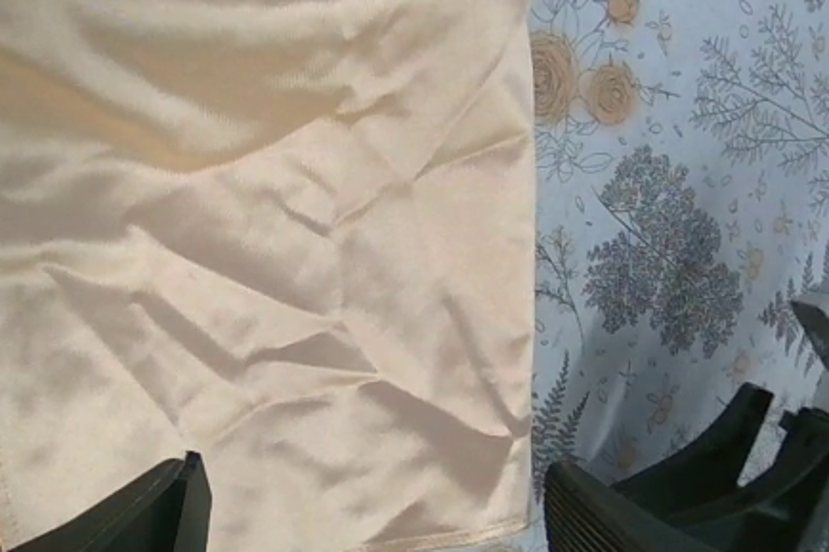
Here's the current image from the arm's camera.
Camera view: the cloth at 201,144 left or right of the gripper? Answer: left
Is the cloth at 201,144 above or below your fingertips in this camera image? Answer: above
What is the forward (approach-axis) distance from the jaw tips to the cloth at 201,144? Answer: approx. 16.4 cm
